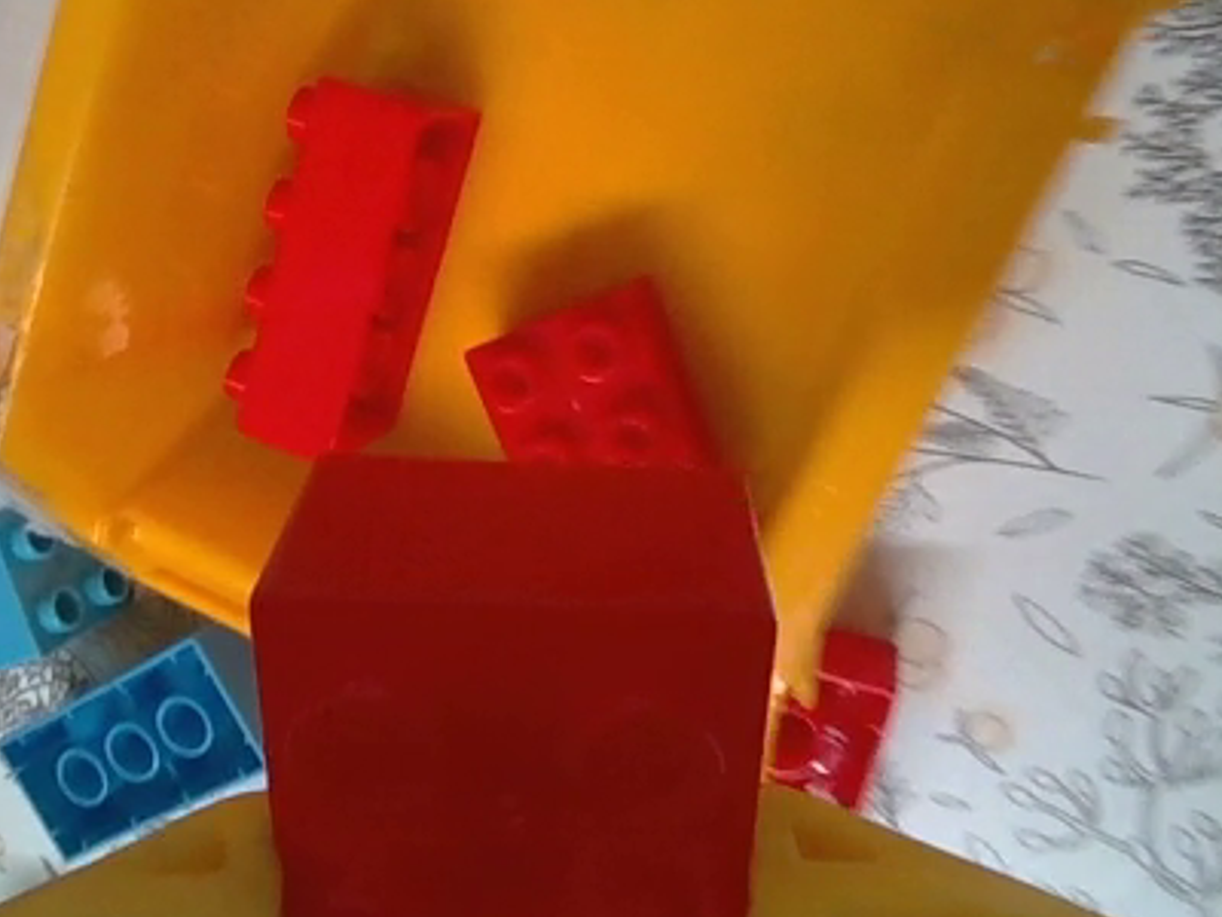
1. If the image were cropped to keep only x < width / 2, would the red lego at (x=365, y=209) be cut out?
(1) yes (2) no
(2) no
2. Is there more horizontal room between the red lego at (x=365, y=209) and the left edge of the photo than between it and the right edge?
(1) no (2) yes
(1) no
